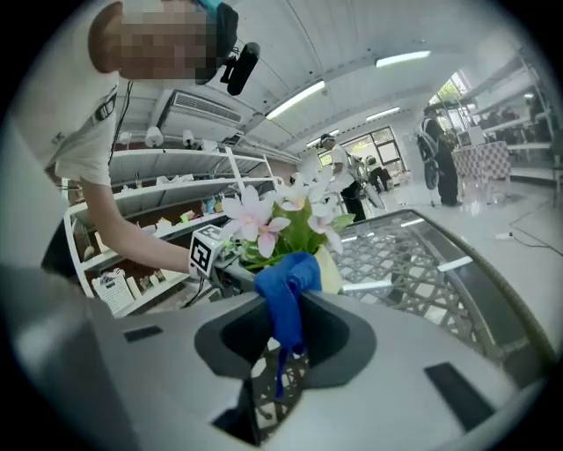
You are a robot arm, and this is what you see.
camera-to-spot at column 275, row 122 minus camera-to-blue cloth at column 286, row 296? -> 2.81 metres
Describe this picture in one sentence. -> A fisheye view shows a gripper with a blue cloth at its jaws in front of a potted plant with pink flowers on a table, with a person leaning in on the left and shelves and other people in the background.
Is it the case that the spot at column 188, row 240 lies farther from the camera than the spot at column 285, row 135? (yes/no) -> No
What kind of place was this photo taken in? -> It was taken in a bright indoor room lined with white shelves.
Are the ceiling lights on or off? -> The ceiling lights are on.
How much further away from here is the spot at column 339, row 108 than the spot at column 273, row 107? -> 0.70 metres
